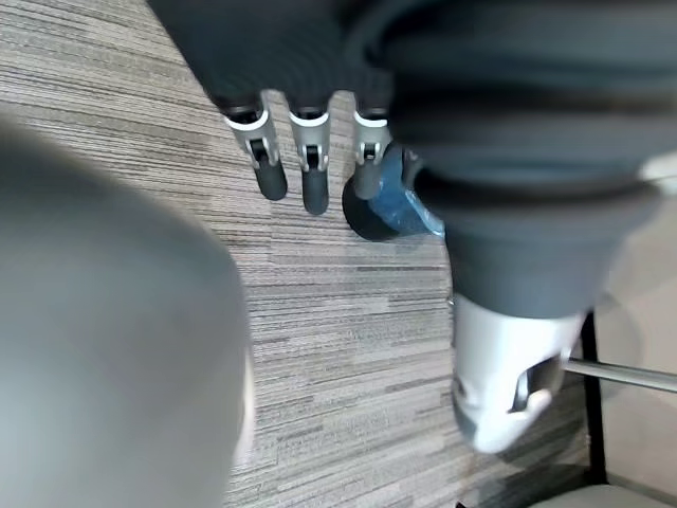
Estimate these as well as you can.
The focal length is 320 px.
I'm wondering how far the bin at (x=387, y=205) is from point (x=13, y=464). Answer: 56.1 cm
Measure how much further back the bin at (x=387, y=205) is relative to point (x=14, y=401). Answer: 50.4 cm
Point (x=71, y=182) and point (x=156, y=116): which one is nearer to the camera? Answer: point (x=71, y=182)
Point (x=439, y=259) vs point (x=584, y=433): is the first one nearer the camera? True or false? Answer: true
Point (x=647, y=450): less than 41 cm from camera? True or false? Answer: false
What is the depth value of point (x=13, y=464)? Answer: 9.6 cm
